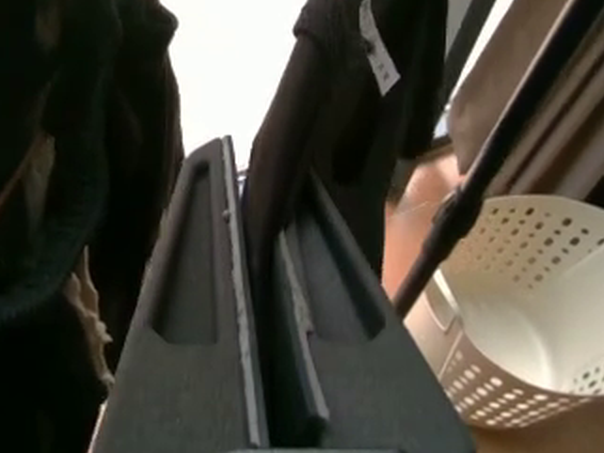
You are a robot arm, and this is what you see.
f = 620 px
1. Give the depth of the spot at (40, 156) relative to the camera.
0.314 m
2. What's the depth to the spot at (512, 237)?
1.325 m
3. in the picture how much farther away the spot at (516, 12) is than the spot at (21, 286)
0.960 m
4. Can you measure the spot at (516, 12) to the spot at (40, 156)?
1.118 m
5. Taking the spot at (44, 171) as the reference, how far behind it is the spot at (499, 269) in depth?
1.049 m
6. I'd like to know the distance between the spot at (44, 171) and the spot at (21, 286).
0.087 m
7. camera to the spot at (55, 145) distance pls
0.297 m
